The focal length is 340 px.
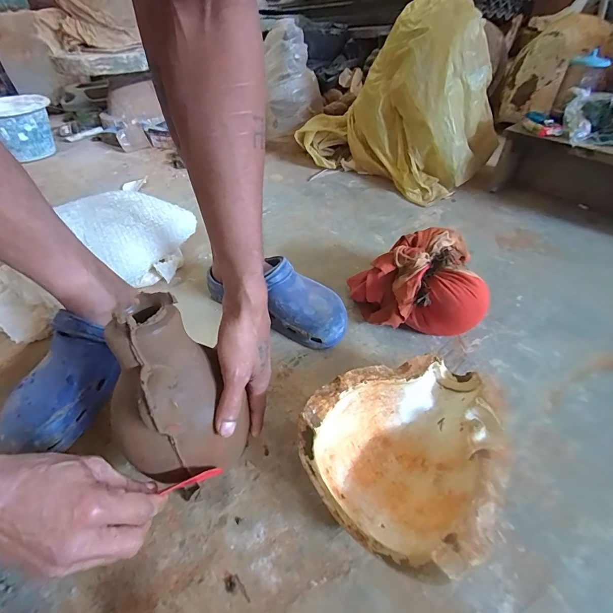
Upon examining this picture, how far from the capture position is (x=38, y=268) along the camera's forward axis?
401 mm

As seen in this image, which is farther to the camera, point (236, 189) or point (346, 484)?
point (346, 484)

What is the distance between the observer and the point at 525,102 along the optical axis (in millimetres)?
1153

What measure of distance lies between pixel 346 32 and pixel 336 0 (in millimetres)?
303

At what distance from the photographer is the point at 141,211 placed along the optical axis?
2.281 feet

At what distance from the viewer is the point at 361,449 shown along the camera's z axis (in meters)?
0.399

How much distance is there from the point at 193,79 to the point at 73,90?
176.7 cm

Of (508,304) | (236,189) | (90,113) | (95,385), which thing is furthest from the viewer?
(90,113)

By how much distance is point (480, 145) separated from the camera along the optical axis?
0.949m

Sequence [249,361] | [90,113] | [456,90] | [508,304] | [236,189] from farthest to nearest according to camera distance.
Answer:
[90,113]
[456,90]
[508,304]
[249,361]
[236,189]

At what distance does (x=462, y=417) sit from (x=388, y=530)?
15.0 cm

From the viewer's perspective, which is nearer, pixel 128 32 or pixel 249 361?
pixel 249 361

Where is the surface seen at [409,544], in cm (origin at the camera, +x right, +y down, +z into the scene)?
(9.0, 21.0, 30.0)

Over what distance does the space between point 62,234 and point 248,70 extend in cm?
30.8

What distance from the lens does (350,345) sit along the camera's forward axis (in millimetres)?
551

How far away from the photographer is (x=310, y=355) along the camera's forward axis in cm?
53.9

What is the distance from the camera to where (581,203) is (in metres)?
0.814

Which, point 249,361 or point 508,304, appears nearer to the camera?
point 249,361

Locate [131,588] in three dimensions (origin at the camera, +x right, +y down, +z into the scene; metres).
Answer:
(-0.171, 0.276, 0.333)

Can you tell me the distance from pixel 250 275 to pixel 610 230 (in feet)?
2.835

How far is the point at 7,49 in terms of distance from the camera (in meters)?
1.580

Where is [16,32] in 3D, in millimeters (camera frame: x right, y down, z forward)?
(-1277, -1206, 1498)

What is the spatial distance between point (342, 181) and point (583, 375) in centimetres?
75.5
